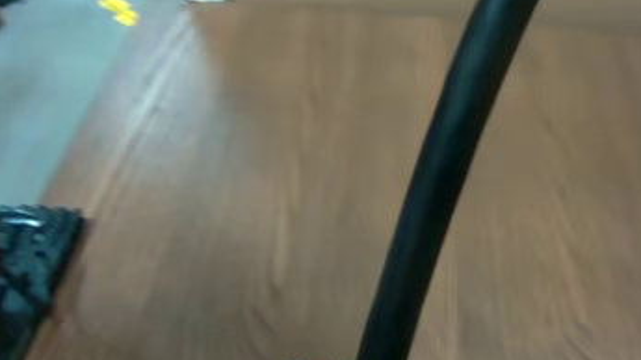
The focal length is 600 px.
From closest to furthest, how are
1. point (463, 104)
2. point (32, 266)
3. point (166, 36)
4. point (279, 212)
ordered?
point (463, 104), point (32, 266), point (279, 212), point (166, 36)

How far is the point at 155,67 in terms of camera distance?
775mm

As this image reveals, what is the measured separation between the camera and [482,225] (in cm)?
61.1

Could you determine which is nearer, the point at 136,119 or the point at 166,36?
the point at 136,119

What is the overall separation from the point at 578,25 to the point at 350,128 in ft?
1.313

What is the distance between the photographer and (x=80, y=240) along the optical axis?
0.598 metres

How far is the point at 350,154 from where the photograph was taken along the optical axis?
67.7 cm

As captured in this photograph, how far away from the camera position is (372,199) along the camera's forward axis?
0.633m

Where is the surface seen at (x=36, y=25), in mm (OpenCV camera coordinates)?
(-1048, -574, 2272)

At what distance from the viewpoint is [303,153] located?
2.227 feet

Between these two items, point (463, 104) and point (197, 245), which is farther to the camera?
point (197, 245)

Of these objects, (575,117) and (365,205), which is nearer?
(365,205)

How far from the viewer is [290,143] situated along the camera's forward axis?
0.688m

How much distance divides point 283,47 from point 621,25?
1.594 ft

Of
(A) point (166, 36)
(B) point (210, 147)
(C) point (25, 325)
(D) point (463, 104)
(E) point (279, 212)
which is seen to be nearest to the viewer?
(D) point (463, 104)

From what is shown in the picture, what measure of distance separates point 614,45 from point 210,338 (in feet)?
2.181

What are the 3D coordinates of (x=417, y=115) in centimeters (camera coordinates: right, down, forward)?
(11.7, -7.7, 71.9)

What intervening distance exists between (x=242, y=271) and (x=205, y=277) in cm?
3.5

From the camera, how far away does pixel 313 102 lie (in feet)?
2.408

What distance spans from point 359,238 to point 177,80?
1.062 ft

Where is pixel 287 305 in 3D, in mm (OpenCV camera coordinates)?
(-30, 114, 551)

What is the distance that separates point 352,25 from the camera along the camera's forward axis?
84.1cm

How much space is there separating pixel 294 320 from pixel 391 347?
0.488 metres
